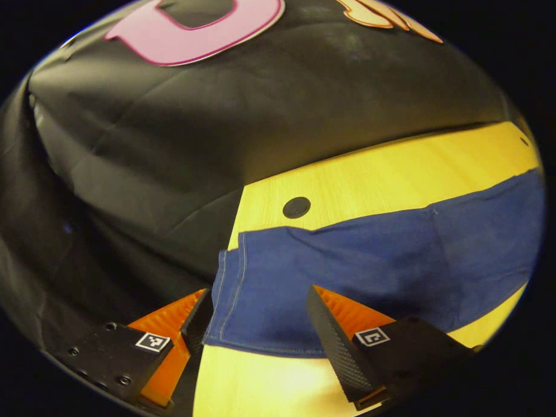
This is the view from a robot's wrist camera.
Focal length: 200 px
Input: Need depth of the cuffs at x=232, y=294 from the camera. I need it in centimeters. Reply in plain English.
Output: The cuffs at x=232, y=294 sits about 28.1 cm away.
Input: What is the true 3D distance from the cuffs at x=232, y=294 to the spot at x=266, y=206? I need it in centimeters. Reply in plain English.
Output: It's about 21.5 cm.
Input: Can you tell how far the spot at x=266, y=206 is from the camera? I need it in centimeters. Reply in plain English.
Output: Maybe 41.2 cm.
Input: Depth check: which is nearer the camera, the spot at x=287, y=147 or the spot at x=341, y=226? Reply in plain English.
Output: The spot at x=341, y=226, by the look of it.
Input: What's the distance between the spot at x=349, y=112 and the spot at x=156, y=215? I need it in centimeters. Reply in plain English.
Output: About 53.5 cm, straight-line.
